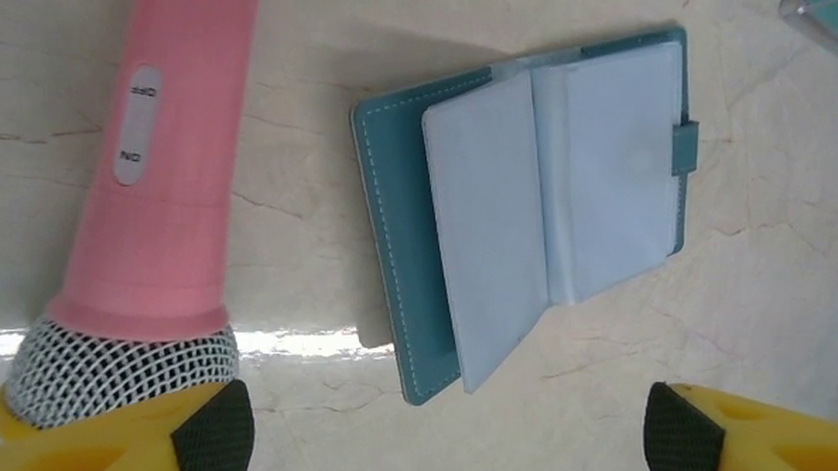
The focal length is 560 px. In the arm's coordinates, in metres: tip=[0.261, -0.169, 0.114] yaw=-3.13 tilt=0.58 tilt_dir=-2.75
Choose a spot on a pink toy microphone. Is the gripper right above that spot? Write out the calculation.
Pink toy microphone: at (139, 320)
Where the gripper would land: (284, 250)
Error right in the picture ≈ -0.043 m
Error up in the picture ≈ 0.002 m
Picture right, in the arm's axes = (cos(yaw), sin(yaw)) = (cos(-3.13), sin(-3.13)) = (-1.000, -0.012)
Picture up, in the arm's axes = (-sin(yaw), cos(yaw)) = (0.012, -1.000)
Move = error right · picture right + error up · picture up = -0.043 · (-1.000, -0.012) + 0.002 · (0.012, -1.000) = (0.043, -0.001) m
Goal = tip + move = (0.261, -0.169) + (0.043, -0.001) = (0.304, -0.170) m
Distance to move = √(0.043² + (-0.001)²) = 0.043 m
Lined up (within 0.02 m)? 0.043 ≥ 0.02, so no
